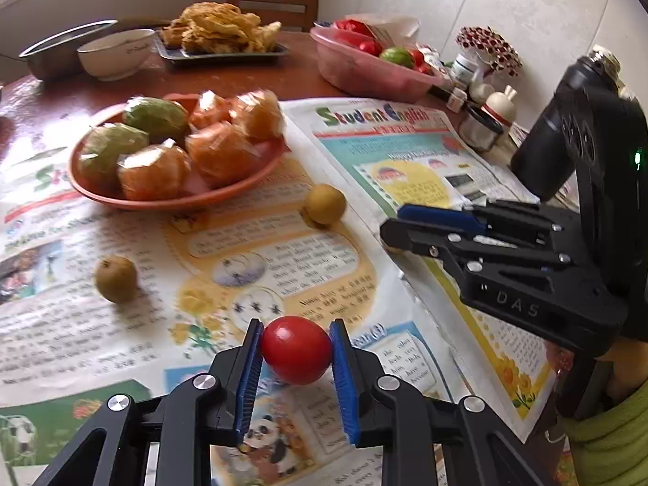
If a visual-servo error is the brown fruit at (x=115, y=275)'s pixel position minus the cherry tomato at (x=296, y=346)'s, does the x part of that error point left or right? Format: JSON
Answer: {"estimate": "left"}
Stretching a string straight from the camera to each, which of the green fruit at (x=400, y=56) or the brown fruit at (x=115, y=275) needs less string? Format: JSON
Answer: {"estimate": "the brown fruit"}
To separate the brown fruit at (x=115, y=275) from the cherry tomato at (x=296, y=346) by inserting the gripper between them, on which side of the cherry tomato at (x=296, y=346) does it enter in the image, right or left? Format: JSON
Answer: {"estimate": "left"}
